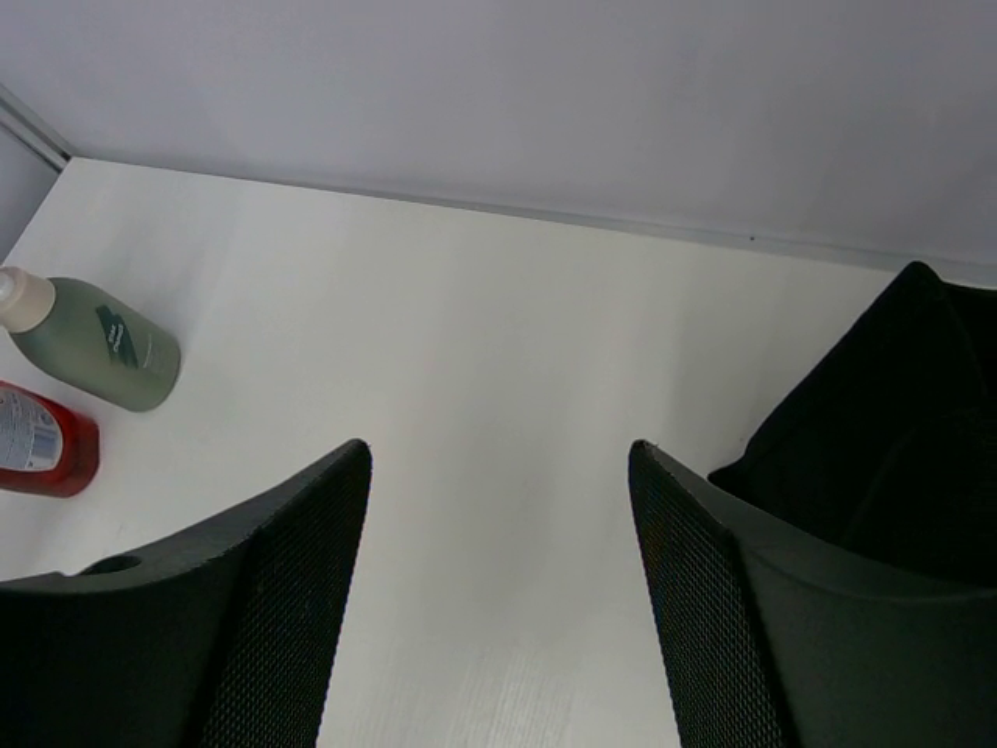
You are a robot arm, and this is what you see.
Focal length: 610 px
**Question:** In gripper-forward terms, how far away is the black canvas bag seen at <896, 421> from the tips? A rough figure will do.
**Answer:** 4 centimeters.

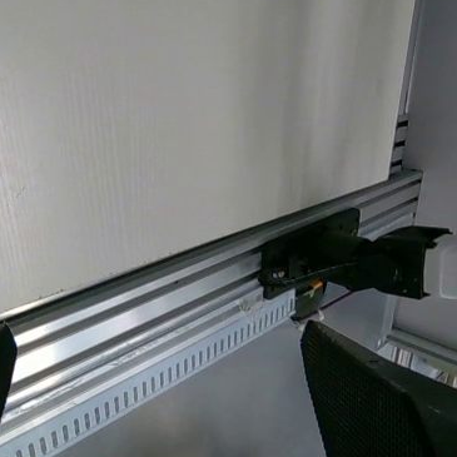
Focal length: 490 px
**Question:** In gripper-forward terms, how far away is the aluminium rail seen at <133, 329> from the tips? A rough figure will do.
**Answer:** 16 centimeters.

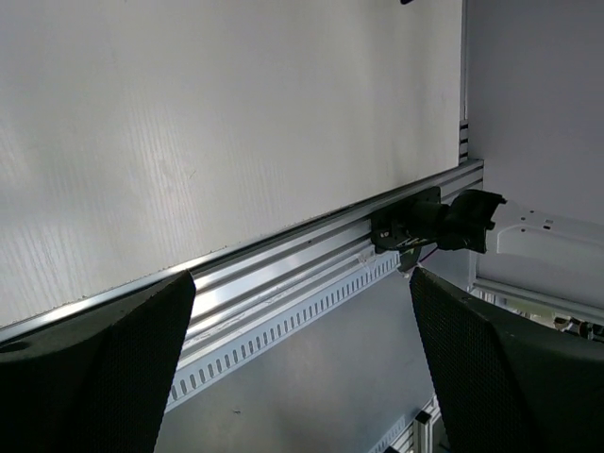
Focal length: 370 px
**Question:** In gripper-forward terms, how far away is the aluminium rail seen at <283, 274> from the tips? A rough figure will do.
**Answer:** 17 centimeters.

